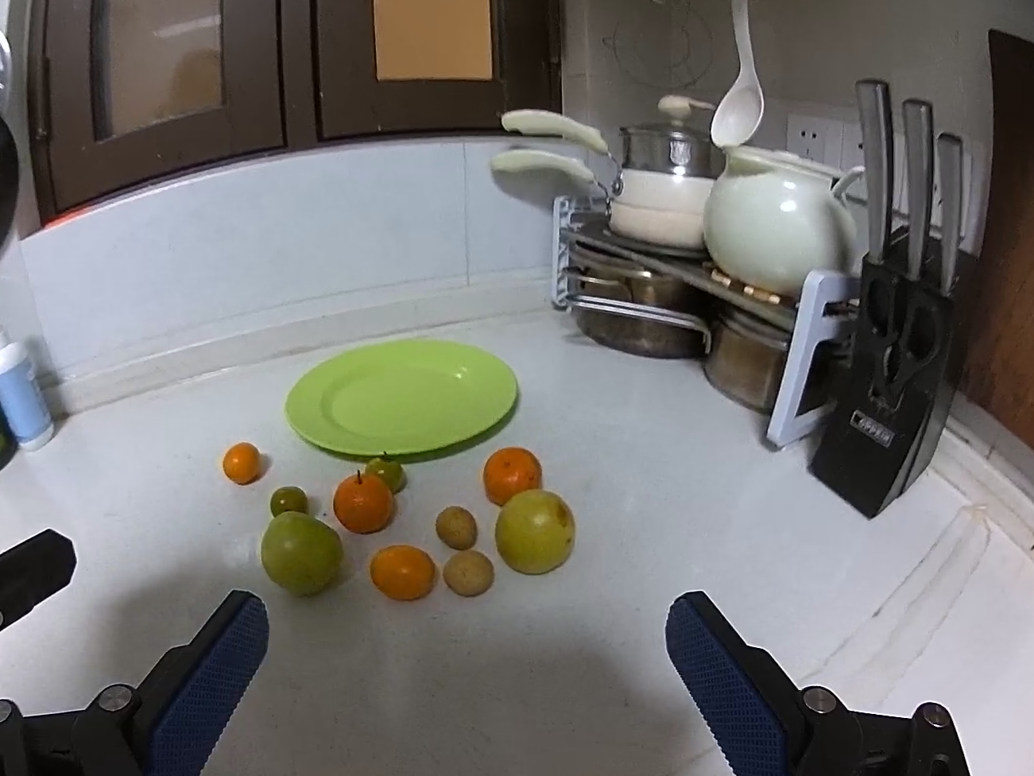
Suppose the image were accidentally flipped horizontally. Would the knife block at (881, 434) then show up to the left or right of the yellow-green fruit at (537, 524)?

left

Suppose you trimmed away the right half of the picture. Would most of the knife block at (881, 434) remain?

no

